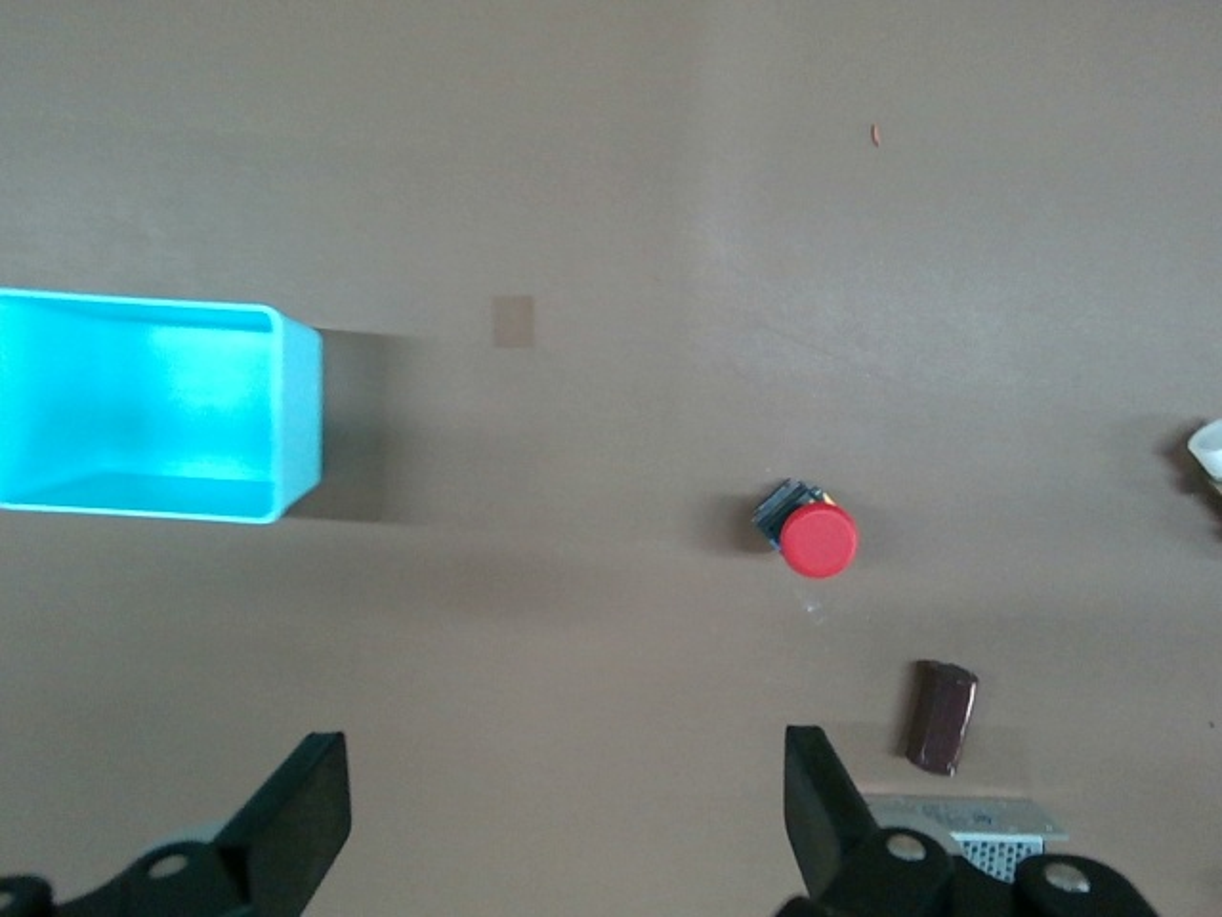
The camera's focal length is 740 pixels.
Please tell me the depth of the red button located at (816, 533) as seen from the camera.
About 37.9 centimeters
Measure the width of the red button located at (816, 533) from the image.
About 4.0 centimeters
